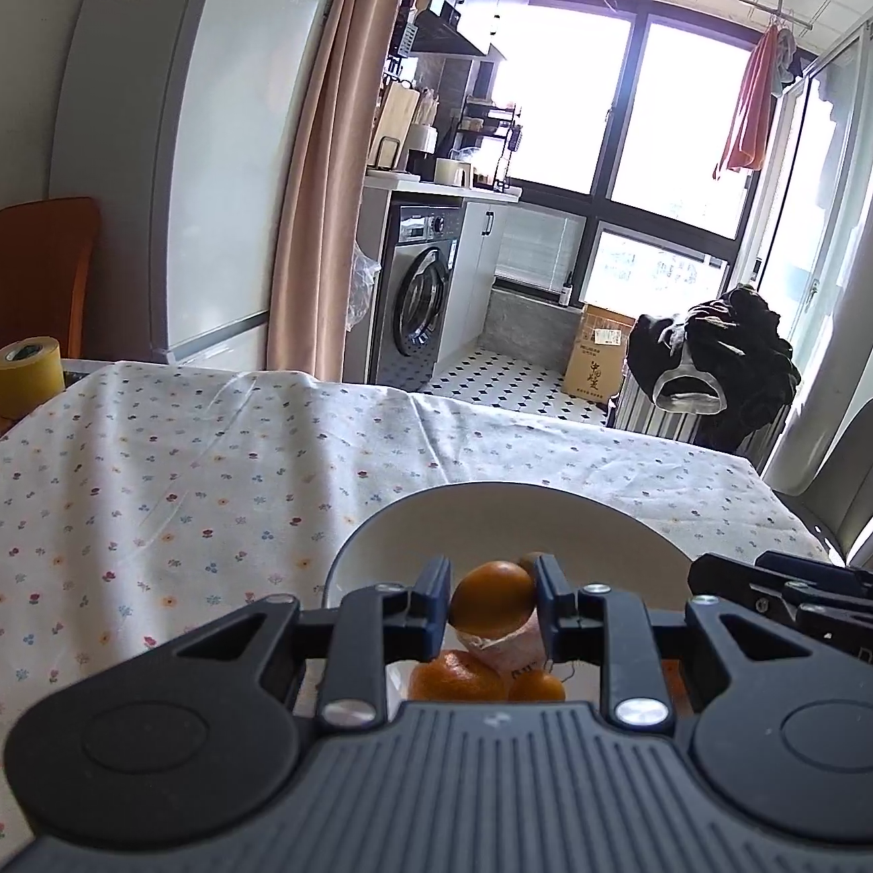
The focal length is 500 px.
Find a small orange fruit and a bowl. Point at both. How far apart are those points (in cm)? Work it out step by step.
Small orange fruit: at (491, 604), depth: about 12.6 cm
Bowl: at (469, 522), depth: about 28.6 cm
Gap in the image plane: about 1.5 cm
Depth gap = 28.6 - 12.6 = 16.0 cm
Distance = sqrt(gap in the image plane^2 + depth gap^2) = sqrt(1.5^2 + 16.0^2) = 16.1 cm
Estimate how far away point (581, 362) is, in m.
2.442
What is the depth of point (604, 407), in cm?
245.7
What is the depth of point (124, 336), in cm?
77.5
